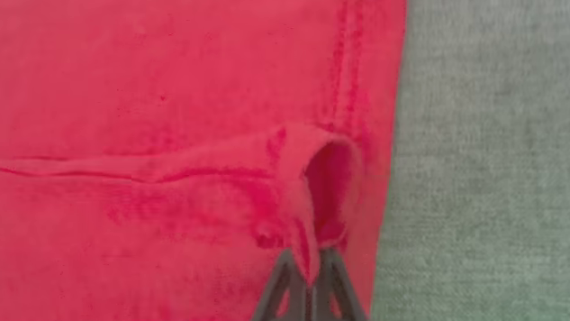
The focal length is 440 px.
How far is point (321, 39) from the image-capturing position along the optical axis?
13.0cm

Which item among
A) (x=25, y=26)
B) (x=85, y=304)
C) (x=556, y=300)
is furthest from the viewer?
(x=25, y=26)

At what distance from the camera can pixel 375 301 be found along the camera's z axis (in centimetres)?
10.6

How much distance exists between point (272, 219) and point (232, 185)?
0.015 metres

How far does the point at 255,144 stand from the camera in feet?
0.390

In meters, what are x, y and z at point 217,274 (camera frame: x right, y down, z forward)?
(-0.017, 0.029, 0.113)

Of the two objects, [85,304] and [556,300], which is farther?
[85,304]

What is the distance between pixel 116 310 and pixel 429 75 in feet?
0.353

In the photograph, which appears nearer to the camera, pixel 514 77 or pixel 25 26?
pixel 514 77

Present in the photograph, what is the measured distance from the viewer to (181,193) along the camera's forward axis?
123 mm

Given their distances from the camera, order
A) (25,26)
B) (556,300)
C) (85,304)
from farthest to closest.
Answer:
(25,26) > (85,304) > (556,300)

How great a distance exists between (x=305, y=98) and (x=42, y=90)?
94 mm

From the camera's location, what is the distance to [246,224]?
0.114 metres

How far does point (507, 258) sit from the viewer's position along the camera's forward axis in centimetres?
10.2

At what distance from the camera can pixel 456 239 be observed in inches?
4.17

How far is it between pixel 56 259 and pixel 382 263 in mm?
93

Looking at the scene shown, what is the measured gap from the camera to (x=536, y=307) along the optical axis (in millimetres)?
97

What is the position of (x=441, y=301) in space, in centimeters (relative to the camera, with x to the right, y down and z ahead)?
(3.8, 3.4, 10.3)

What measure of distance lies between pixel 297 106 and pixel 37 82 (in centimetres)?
9.6

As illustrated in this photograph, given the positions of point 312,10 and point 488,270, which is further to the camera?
point 312,10

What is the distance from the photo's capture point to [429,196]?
111 millimetres

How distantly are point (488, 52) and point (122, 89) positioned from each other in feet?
0.365

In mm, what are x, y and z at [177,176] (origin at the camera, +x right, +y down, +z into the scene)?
(-30, 5, 124)
